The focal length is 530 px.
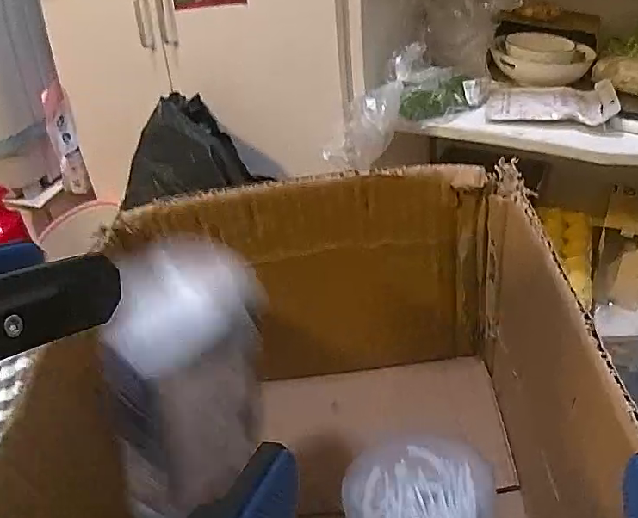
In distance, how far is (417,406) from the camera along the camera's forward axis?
327mm

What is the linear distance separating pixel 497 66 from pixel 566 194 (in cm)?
35.6

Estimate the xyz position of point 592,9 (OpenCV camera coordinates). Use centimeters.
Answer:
(46.2, -47.4, 80.1)

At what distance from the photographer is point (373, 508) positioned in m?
0.199

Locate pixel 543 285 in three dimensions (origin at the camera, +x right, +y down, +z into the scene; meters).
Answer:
(0.095, 0.010, 0.212)

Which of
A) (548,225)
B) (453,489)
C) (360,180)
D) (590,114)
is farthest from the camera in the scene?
(548,225)

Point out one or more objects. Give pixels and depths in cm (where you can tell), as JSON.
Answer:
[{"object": "blurred white-and-blue packet", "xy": [179, 362]}, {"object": "open cardboard box", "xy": [308, 203], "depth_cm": 28.1}]

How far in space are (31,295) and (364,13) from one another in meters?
0.636

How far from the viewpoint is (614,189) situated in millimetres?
967

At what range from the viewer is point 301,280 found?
1.014ft

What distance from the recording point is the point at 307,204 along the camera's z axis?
0.923 feet

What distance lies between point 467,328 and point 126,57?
2.665 feet

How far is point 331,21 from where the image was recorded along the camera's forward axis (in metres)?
0.656

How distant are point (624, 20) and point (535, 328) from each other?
843 mm

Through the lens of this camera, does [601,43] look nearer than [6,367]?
No

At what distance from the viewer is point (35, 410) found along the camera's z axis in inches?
7.76

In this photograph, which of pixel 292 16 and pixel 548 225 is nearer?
pixel 292 16

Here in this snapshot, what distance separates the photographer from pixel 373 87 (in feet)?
2.368
